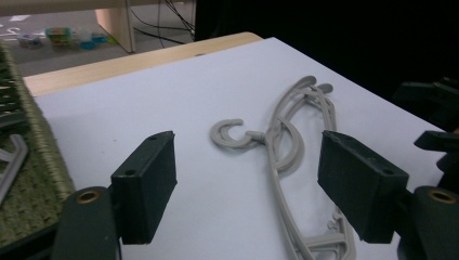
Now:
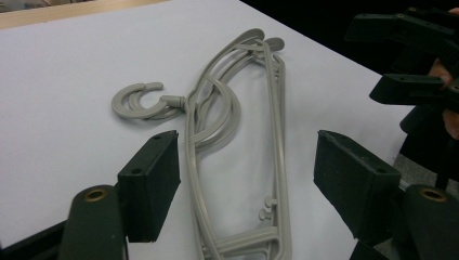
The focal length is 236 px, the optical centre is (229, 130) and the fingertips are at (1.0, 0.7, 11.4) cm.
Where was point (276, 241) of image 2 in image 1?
[344, 243]
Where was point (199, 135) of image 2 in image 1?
[280, 163]
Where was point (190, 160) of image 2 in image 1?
[276, 181]
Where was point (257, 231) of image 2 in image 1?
[327, 235]
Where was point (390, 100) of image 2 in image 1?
[429, 147]
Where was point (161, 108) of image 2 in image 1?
[248, 141]
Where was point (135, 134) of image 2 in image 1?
[229, 159]
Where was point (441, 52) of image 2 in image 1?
out of view
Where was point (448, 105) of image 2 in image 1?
out of view
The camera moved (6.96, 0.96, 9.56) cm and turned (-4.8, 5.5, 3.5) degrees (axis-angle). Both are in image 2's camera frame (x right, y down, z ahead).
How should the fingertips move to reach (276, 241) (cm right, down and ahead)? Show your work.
Match in image 1: (344, 243)
Lens distortion: small
Without the rotation = (344, 243) rotated by (4.8, -5.5, -3.5) degrees = (319, 210)
Shift in x = 319 − 276 = 43 px
Pixels from centre = 319 − 229 = 90 px
Depth = (focal length × move right − pixels from centre × move ahead) ÷ shift = (236 × 6.96 − 90 × 9.56) ÷ 43 = (1642.56 − 860.4) ÷ 43 = 782.16 ÷ 43 = 18.2 cm
Right of the camera = (x − centre x) × depth ÷ focal length = (276 − 229) × 18.2 ÷ 236 = 3.6 cm
Down from the camera = (y − centre y) × depth ÷ focal length = (241 − 130) × 18.2 ÷ 236 = 8.6 cm
From the fingertips = (right, down, depth) − fingertips = (3.6, 8.6, 18.2) − (1.0, 0.7, 11.4) = (2.6, 7.9, 6.8) cm
Between the fingers? no
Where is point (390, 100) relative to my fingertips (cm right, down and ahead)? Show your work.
Match in image 1: (429, 147)
Lens distortion: small, but the parallax is too slight for a reliable depth
Depth ≈ 17.5 cm
Right of the camera ≈ 12.1 cm
Down from the camera ≈ -2.3 cm
From the fingertips = (right, down, depth) − fingertips = (12.1, -2.3, 17.5) − (1.0, 0.7, 11.4) = (11.1, -3.0, 6.1) cm
Between the fingers? no
